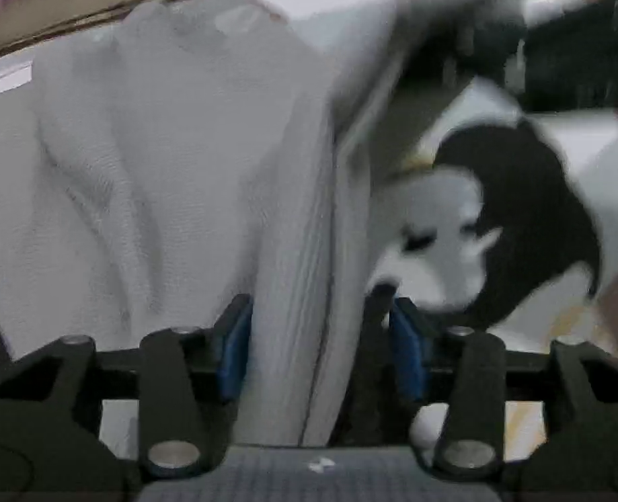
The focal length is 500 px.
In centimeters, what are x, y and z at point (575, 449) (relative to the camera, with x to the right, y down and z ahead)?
(3.7, 2.9, 6.0)

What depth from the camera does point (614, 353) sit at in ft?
0.718

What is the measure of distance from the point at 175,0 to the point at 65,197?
30.4cm

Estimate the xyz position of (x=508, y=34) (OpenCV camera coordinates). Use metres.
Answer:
(0.065, -0.068, 0.141)

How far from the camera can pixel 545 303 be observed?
0.237 m

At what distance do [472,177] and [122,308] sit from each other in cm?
21.2

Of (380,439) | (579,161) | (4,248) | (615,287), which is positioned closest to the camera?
(380,439)

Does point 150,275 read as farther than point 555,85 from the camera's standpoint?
Yes

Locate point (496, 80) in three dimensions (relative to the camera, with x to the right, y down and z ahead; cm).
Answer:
(5.8, -5.2, 14.2)

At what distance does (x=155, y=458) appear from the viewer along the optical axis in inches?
2.50

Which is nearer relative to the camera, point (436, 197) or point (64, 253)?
point (64, 253)

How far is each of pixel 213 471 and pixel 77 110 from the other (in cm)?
23.3

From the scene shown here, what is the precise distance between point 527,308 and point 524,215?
6.7 centimetres

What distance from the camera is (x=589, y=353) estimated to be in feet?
0.297

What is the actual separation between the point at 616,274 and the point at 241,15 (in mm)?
315

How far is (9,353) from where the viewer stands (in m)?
0.198

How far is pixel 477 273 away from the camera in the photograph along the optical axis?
0.246 metres

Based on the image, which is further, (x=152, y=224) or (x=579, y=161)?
(x=579, y=161)

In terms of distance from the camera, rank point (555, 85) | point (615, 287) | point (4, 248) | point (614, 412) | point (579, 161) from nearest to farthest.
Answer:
point (614, 412) < point (555, 85) < point (4, 248) < point (615, 287) < point (579, 161)

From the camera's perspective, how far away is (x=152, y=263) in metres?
0.203

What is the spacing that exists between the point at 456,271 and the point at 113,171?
174mm

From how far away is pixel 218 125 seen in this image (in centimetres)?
26.4

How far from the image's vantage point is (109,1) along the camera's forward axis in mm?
407
